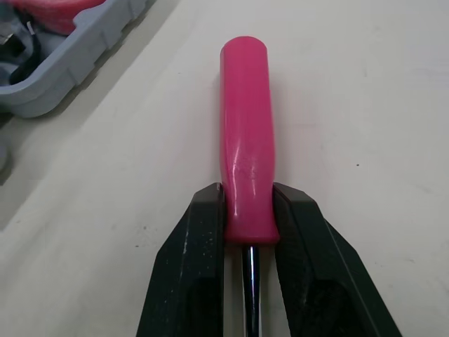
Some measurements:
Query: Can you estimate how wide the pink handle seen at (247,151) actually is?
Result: Best guess: 1.8 cm.
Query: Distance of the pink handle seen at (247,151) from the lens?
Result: Roughly 9.4 cm.
